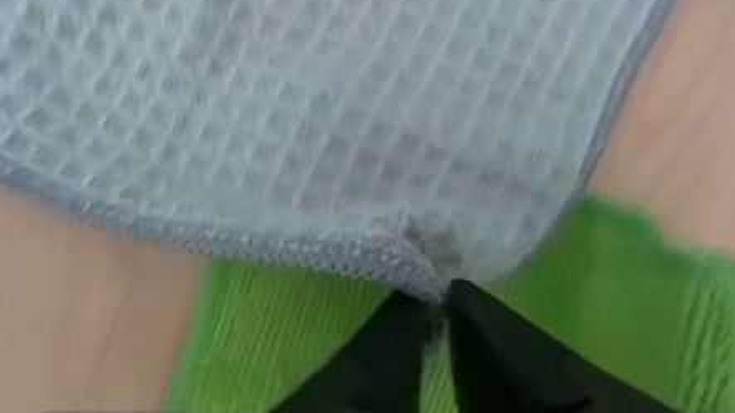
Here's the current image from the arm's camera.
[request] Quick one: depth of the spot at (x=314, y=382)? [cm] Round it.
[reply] 7 cm.
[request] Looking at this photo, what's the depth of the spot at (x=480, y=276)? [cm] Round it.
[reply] 12 cm.
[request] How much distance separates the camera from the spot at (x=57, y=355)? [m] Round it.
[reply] 0.12 m.
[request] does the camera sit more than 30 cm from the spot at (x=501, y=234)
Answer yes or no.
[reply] No.
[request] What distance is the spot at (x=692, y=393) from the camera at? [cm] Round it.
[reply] 13 cm.
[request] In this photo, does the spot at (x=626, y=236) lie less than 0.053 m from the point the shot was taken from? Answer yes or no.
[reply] No.
